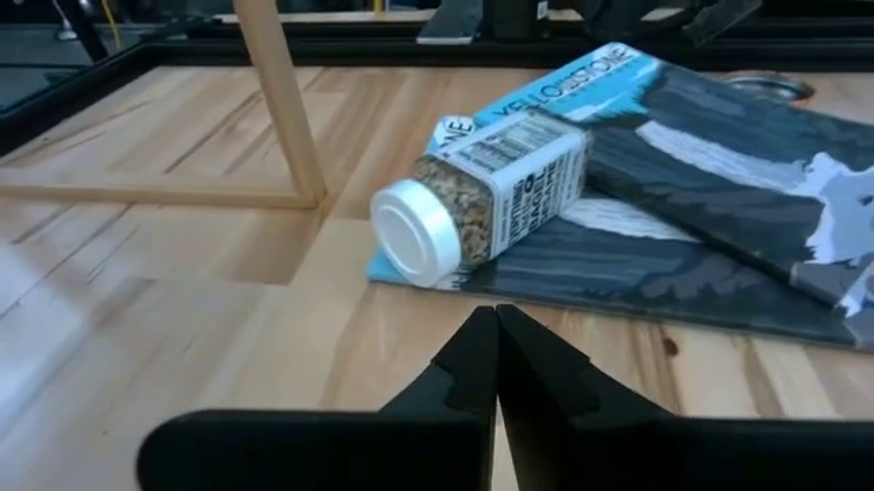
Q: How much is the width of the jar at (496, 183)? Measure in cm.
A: 5.3 cm
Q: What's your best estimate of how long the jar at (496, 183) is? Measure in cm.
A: 10.9 cm
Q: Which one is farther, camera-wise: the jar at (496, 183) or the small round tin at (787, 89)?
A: the small round tin
